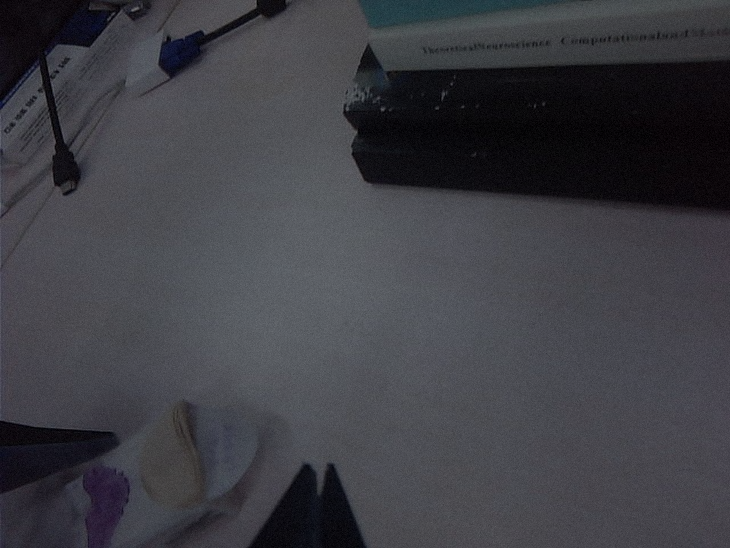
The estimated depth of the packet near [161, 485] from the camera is 22.6cm.
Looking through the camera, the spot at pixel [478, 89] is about 23.2cm away.
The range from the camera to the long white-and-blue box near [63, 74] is 52.0cm.
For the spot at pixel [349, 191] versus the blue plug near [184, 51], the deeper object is the blue plug near [184, 51].
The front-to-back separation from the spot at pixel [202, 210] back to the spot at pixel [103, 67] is 18.1cm.
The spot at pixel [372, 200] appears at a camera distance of 29.5cm.
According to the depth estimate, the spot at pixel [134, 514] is 22.5cm from the camera.
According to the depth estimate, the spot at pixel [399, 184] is 28.7cm from the camera.
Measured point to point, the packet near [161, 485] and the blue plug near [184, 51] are 37.3cm apart.
